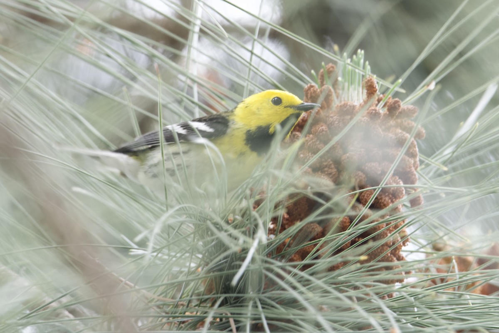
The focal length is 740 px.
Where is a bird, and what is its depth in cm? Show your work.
Pixel: (215, 144)
Edges: (137, 173), (319, 105)
Size in pixels = sqrt((319 - 137)^2 + (173 - 105)^2) = 194 px
Physical size ≈ 10.0 cm
Distance = focal length * physical size / size in pixels = 740 * 10.0 / 194 = 38.1 cm
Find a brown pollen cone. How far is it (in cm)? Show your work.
Pixel: (355, 176)
Edges: (346, 263), (366, 79)
Size in pixels = sqrt((366 - 346)^2 + (263 - 79)^2) = 185 px
Physical size ≈ 7.3 cm
Distance = focal length * physical size / size in pixels = 740 * 7.3 / 185 = 29.2 cm
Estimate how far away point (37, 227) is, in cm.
30.5
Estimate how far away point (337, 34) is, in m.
0.42
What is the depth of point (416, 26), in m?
0.36
